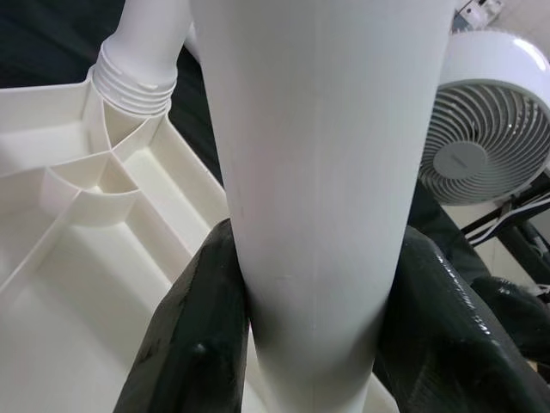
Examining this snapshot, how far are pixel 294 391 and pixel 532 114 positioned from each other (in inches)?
22.13

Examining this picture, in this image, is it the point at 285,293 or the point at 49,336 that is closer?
the point at 285,293

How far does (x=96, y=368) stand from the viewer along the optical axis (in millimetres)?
166

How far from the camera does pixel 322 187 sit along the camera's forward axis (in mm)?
52

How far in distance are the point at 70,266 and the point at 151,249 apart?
0.045m

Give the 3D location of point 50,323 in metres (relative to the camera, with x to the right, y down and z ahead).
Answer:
(-0.106, 0.056, 0.163)

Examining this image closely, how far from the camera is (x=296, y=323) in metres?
0.065

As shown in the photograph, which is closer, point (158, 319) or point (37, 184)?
point (158, 319)

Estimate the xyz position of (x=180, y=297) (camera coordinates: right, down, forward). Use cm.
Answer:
(-1.8, 1.7, 6.3)

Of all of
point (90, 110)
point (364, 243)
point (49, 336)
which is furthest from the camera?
point (90, 110)

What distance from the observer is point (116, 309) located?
0.187m

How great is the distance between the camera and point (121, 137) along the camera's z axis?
0.226 m

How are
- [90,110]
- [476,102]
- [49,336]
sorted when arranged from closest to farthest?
[49,336] → [90,110] → [476,102]

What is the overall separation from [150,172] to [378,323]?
222 millimetres

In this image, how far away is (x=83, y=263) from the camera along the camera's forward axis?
186 millimetres

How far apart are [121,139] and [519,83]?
1.633 feet

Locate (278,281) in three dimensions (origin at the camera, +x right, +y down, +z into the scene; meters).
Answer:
(0.000, 0.014, 0.061)

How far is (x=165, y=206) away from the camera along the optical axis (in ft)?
0.794

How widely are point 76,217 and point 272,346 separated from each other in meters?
0.165

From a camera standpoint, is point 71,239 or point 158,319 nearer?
point 158,319

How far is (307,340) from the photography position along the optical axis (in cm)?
6.7

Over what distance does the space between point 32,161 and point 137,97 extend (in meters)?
0.068

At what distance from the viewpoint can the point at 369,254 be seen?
2.29 inches
